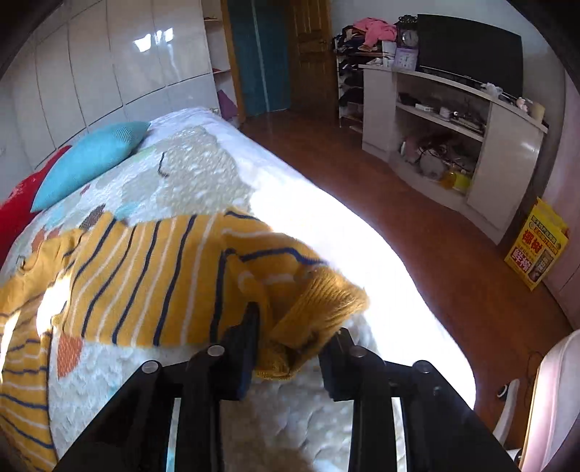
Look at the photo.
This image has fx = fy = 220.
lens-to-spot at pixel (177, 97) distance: 1.48 meters
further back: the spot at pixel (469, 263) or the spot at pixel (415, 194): The spot at pixel (415, 194)
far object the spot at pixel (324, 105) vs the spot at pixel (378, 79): The spot at pixel (324, 105)
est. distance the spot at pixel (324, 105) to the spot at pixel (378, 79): 1.25 meters
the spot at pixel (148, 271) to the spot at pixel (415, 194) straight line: 1.45 meters
